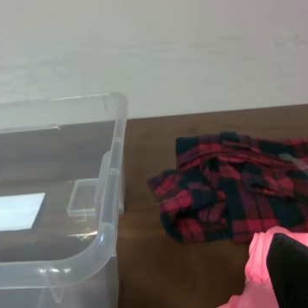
How far are the tips of the gripper jaws from the container at (108, 172)? Answer in a sentence.
From the end effector fingertips to the container at (108, 172) it is 4.9 in.
In gripper-forward terms, how far away is the plaid shirt at (269, 183) from the tips? Answer in a sentence.
The forward offset of the plaid shirt at (269, 183) from the gripper's fingertips along the gripper's axis is 7.5 in.
I'm aiming for the plaid shirt at (269, 183): left or right from here? Answer in a sentence.
To reach the plaid shirt at (269, 183), the hand has to go right.
